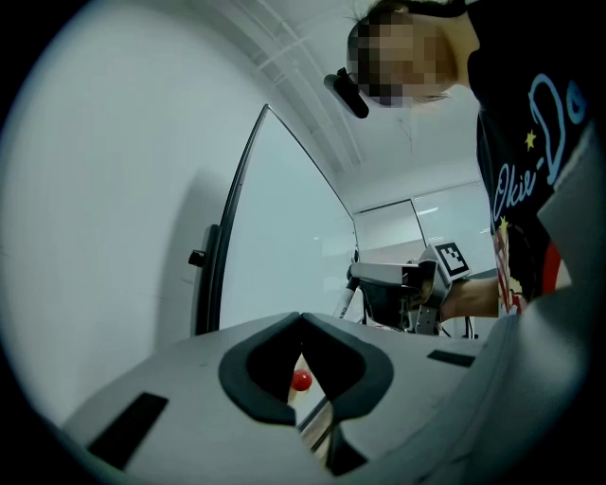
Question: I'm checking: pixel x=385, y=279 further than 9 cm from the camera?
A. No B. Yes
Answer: B

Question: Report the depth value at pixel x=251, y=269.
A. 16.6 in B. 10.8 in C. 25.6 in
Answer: B

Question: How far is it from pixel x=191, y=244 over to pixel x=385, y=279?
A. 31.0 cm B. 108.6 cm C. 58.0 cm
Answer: C

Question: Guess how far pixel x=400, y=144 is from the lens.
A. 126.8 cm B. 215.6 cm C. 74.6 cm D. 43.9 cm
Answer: B

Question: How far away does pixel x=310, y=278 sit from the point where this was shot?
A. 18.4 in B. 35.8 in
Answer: A

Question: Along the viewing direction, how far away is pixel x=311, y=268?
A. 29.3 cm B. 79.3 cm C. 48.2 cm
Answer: C

